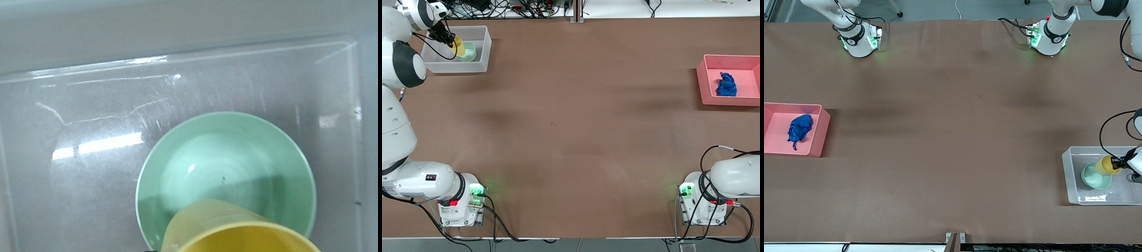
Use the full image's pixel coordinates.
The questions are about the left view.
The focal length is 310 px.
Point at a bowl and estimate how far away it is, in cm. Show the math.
Pixel: (232, 171)
Endpoints: (137, 186), (311, 169)
Size in the image = sqrt((311 - 137)^2 + (186 - 169)^2) = 175 px
Real size: about 13.1 cm
Distance from the camera = focal length * real size / size in the image = 310 * 13.1 / 175 = 23.2 cm
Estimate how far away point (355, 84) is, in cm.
24.1
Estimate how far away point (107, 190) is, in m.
0.257
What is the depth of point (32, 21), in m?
0.166
